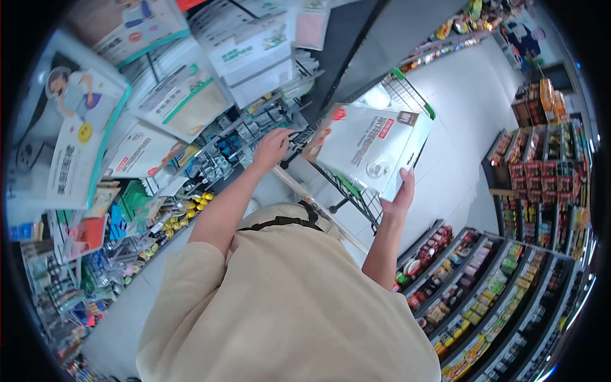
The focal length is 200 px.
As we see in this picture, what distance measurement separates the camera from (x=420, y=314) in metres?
1.018

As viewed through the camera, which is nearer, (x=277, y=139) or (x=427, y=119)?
(x=427, y=119)

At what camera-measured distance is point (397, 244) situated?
414 mm

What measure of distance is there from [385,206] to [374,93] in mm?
825

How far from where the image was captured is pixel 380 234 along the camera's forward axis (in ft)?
1.434

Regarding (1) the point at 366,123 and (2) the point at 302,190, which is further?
(2) the point at 302,190

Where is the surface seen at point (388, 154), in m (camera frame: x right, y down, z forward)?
(0.161, -0.083, 0.355)

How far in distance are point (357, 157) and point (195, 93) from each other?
0.390 meters

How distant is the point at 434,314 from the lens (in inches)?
37.27

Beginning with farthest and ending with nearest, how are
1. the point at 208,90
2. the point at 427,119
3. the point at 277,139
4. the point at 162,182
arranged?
1. the point at 162,182
2. the point at 277,139
3. the point at 208,90
4. the point at 427,119

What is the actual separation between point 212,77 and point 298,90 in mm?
482

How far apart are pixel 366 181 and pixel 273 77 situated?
0.354m

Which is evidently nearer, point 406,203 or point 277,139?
point 406,203

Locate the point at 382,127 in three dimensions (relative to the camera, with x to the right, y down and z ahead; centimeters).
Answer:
(16.1, -14.8, 37.8)

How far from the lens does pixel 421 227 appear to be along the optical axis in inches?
67.28

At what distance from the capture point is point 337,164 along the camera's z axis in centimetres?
41.6

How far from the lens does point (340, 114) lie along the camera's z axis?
0.478 meters

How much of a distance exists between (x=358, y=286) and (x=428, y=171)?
1875mm

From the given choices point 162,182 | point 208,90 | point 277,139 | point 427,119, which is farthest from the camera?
point 162,182

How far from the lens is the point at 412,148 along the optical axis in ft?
1.129

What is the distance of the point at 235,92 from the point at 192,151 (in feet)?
1.362

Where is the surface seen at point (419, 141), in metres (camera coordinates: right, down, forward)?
(0.232, -0.113, 0.341)

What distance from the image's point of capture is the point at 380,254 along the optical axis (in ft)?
1.381
